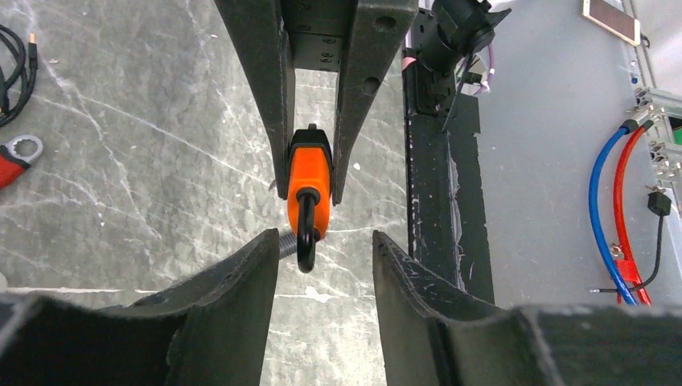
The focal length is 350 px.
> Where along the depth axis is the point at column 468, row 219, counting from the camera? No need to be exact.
Depth: 0.50 meters.
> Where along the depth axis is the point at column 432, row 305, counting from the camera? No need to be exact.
Depth: 0.07 meters.
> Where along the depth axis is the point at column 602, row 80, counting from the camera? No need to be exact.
Depth: 0.68 meters.
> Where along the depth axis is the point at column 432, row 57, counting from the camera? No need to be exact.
Depth: 0.52 meters.
